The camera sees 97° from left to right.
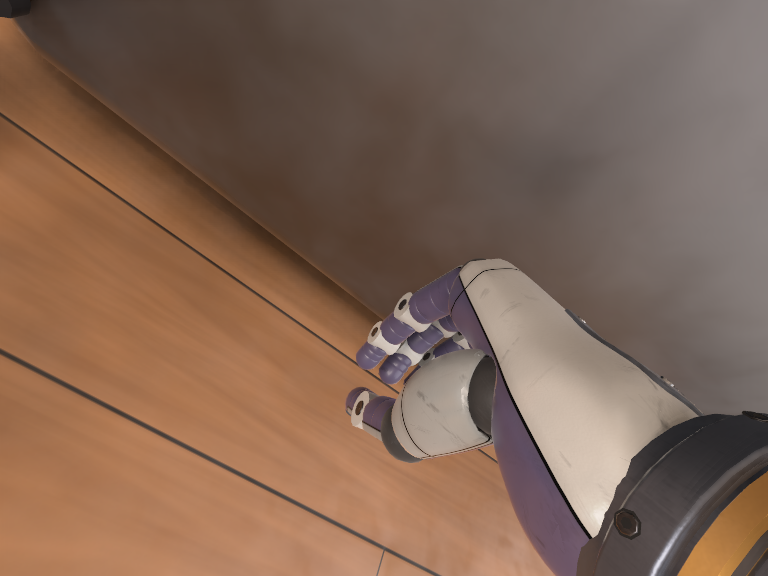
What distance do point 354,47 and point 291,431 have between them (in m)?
0.279

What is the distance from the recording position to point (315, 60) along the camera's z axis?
18.5 centimetres

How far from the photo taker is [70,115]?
279 millimetres

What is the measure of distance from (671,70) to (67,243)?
37.0cm

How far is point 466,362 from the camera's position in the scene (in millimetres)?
98

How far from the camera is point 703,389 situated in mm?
263

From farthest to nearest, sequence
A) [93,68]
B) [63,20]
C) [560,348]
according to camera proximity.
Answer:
1. [93,68]
2. [63,20]
3. [560,348]

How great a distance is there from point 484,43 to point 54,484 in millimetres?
335

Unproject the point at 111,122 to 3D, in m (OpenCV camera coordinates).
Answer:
(-0.238, -0.145, 0.295)

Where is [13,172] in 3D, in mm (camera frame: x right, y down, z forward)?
(-267, -83, 243)

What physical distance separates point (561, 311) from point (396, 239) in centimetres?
17.0

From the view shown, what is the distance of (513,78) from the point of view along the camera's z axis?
160mm

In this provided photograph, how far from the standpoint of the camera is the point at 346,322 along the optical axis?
14.23 inches

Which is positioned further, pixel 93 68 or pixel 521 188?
pixel 93 68

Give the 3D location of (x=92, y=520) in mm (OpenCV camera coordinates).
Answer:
(-176, 141, 204)

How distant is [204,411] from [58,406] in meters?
0.084

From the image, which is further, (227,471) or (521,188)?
(227,471)

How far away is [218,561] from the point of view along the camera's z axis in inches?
9.10

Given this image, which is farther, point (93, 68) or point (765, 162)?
point (93, 68)

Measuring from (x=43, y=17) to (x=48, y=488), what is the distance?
0.301 m

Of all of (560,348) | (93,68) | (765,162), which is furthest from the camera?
(93,68)

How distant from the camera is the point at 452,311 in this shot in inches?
5.00

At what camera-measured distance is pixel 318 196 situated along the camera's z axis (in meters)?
0.256
